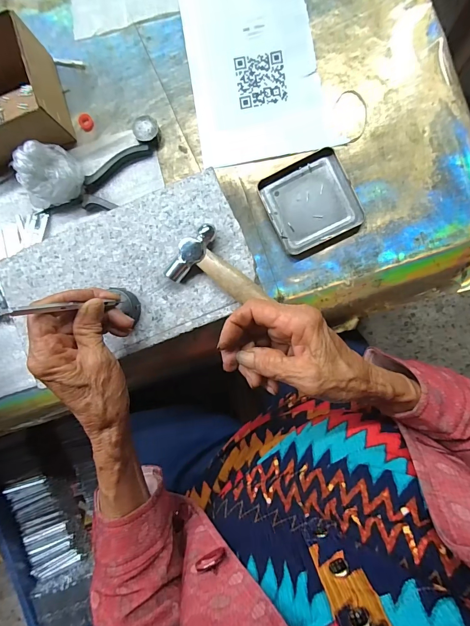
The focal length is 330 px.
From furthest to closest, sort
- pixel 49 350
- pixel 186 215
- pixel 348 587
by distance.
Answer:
pixel 186 215
pixel 49 350
pixel 348 587

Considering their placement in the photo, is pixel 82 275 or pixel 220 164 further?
pixel 220 164

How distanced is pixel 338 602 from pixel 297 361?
0.442 feet

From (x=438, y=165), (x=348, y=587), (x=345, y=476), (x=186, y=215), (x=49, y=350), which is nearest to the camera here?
(x=348, y=587)

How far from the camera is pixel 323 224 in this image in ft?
1.266

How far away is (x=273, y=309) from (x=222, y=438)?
30.5cm

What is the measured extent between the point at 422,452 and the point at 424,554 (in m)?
0.075

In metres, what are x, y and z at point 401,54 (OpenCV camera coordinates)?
(0.188, -0.291, 0.375)

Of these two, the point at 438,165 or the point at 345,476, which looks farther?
the point at 438,165

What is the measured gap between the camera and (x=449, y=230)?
0.372 metres

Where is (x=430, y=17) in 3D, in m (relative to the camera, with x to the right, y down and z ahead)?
(0.212, -0.321, 0.361)

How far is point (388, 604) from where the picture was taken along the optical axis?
0.175 metres

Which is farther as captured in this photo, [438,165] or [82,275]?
[438,165]

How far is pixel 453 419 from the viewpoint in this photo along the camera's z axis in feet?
0.891

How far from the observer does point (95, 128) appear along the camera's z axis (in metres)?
0.416

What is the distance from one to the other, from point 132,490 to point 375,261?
1.112 feet

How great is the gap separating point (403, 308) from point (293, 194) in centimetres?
64.8

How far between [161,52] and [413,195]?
0.348 meters

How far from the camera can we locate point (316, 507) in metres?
0.262

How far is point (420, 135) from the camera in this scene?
375 mm

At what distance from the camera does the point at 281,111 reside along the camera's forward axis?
1.290 ft

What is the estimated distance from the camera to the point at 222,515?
0.308 m

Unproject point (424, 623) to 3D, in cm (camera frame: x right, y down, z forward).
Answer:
(9.1, 15.0, 16.1)
